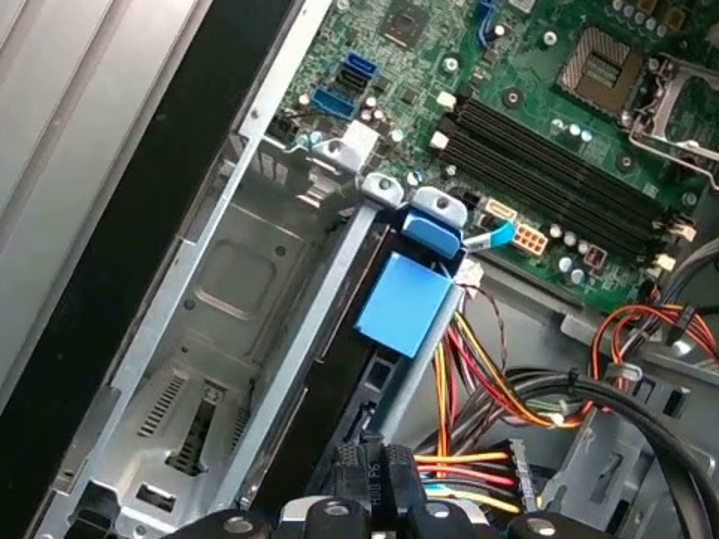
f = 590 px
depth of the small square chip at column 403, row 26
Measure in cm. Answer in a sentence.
The small square chip at column 403, row 26 appears at a camera distance of 31.5 centimetres.

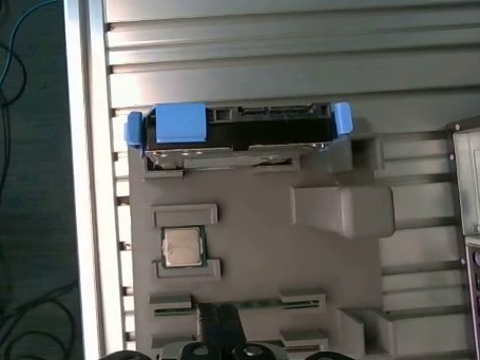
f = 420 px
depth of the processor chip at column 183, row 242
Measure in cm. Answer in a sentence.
The processor chip at column 183, row 242 appears at a camera distance of 35.6 centimetres.

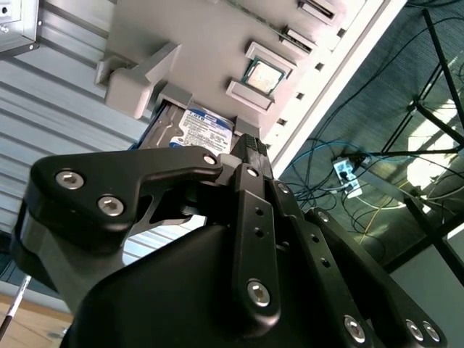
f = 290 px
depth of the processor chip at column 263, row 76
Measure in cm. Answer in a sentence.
The processor chip at column 263, row 76 appears at a camera distance of 32.4 centimetres.

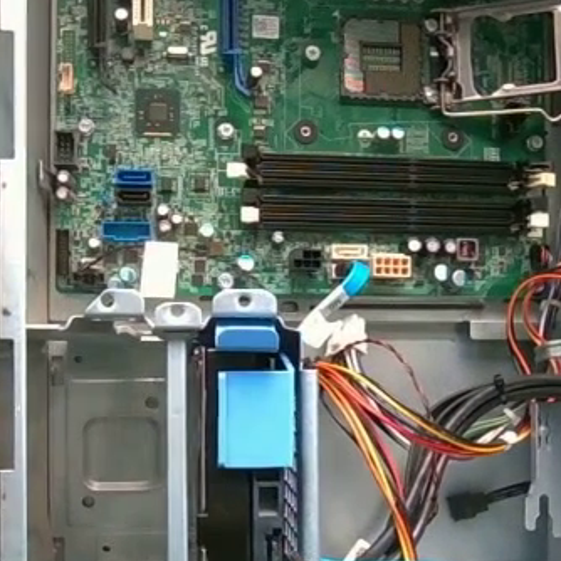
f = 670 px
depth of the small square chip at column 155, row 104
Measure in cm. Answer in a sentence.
The small square chip at column 155, row 104 appears at a camera distance of 31.5 centimetres.

